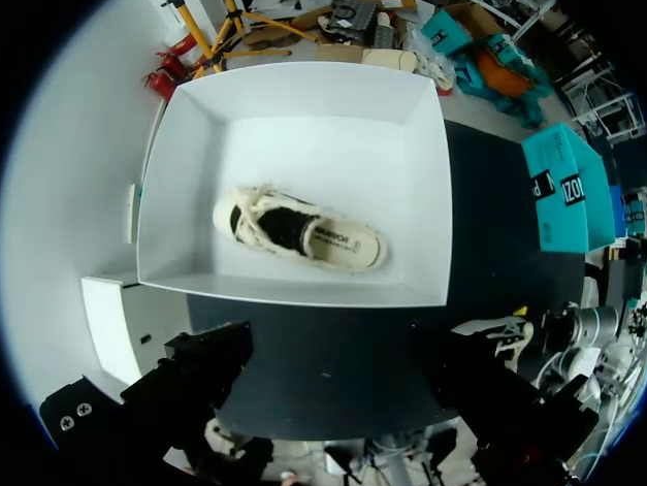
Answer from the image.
Give the depth of the boxed shoe at (303, 231) relative to the camera. [cm] Answer in a sentence.
The depth is 26.2 centimetres.
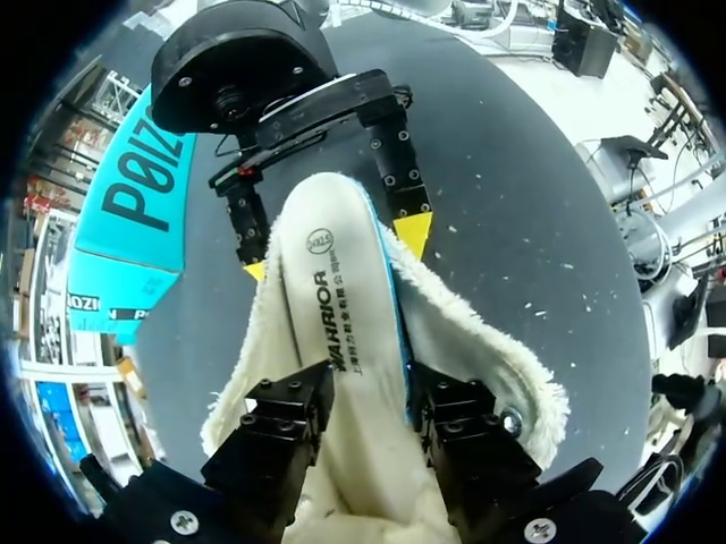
Give the depth of the white foam insole at (339, 329) relative to the camera. [cm] Answer in a sentence.
The depth is 11.1 centimetres.
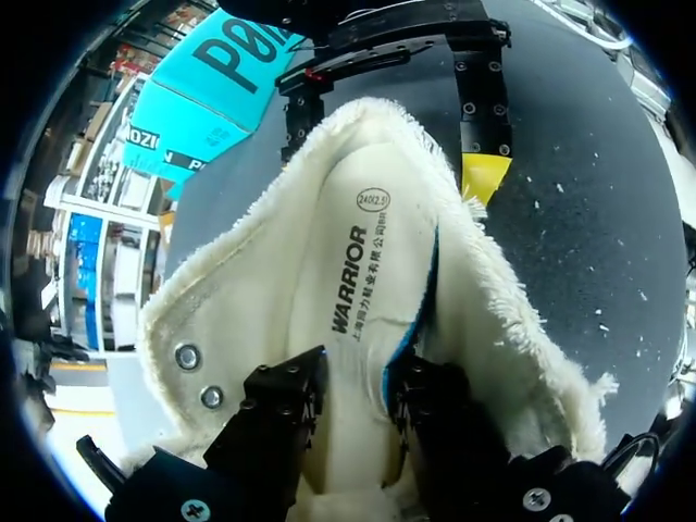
Give the depth of the spot at (450, 124) relative to the camera. [cm] Answer in a sentence.
The depth is 11.0 centimetres.
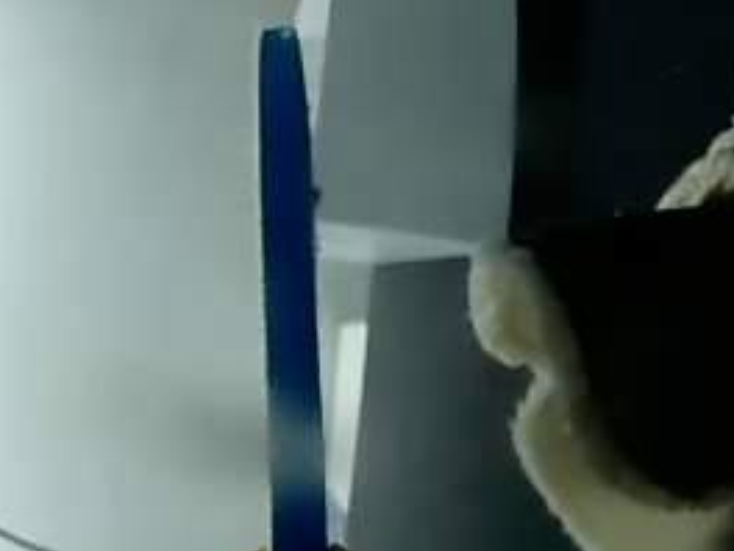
Give the depth of the insole at (290, 382) relative to the camera. [cm] Answer in a sentence.
The depth is 8.3 centimetres.
